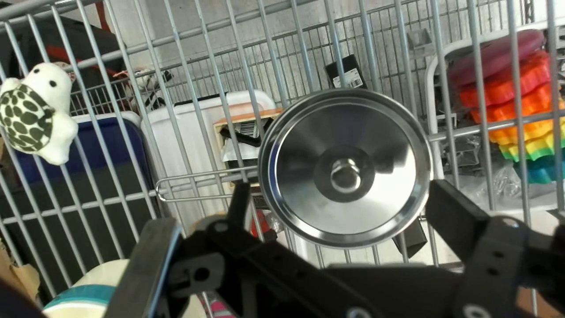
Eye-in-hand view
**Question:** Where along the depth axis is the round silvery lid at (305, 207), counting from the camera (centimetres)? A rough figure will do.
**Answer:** 22

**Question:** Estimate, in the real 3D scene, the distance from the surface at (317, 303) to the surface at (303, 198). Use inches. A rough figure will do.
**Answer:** 6

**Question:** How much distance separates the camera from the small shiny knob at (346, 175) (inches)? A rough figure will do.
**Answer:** 8

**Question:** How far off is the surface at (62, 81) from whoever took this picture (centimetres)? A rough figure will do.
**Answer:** 23

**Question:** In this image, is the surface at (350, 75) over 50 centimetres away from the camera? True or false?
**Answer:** true

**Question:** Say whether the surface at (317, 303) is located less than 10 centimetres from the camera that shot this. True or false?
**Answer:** true

